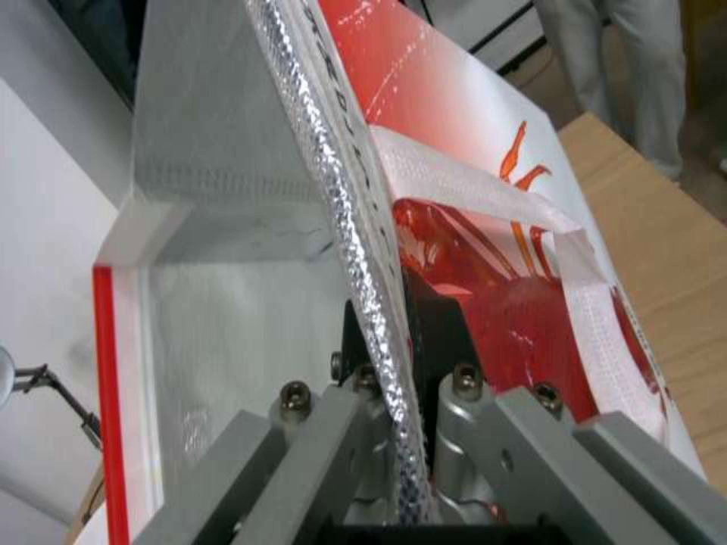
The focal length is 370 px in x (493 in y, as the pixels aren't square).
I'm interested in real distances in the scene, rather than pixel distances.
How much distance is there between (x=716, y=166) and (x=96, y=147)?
1.86 meters

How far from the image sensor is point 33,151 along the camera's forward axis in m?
0.68

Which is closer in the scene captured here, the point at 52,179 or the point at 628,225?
the point at 628,225

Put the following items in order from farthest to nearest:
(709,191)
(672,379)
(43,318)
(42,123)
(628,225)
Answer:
(709,191)
(43,318)
(42,123)
(628,225)
(672,379)

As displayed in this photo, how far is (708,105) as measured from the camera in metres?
1.42

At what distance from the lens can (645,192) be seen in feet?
1.62

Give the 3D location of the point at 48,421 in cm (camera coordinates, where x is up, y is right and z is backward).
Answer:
(-29.4, -85.0, -99.3)

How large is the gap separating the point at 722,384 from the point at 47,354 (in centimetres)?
123.2

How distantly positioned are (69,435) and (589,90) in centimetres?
181.5

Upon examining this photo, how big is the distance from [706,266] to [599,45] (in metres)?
1.05

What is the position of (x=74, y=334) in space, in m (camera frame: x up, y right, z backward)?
(-0.103, -0.678, -0.861)

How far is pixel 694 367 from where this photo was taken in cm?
35.4

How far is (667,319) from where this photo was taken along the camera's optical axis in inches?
15.41

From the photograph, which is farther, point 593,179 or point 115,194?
point 115,194

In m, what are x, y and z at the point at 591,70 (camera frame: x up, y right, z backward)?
(0.519, 0.768, -1.208)

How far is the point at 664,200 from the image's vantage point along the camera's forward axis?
0.47m

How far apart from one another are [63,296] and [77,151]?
0.26 meters

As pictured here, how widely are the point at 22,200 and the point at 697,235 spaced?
110.1 cm

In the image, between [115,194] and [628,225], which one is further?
[115,194]

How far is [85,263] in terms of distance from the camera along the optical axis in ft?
2.52

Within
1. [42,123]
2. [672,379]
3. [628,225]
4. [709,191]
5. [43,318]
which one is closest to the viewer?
[672,379]

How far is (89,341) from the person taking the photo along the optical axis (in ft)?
2.87

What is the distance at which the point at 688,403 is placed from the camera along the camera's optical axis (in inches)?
13.43
